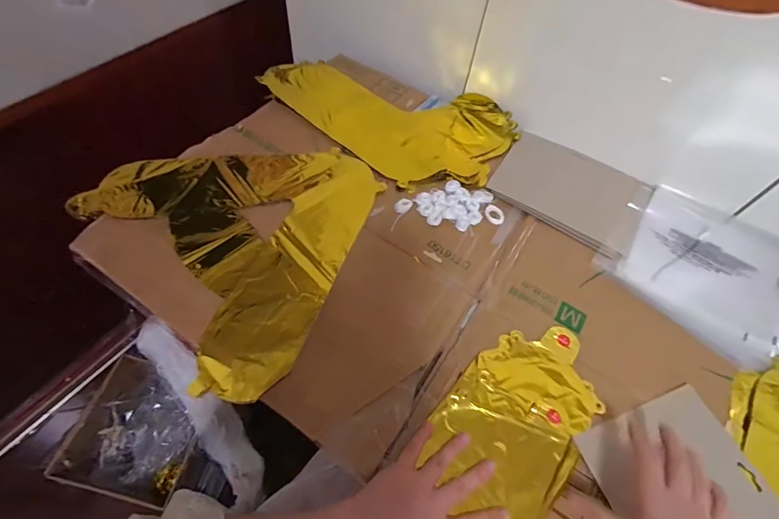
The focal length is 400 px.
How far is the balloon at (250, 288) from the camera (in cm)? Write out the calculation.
Endpoints: (66, 206), (373, 206)
Actual size: about 41.4 cm
Size in the image = 373 - 66 = 307 px
Distance from the camera = focal length * actual size / size in the image = 400 * 41.4 / 307 = 53.9 cm
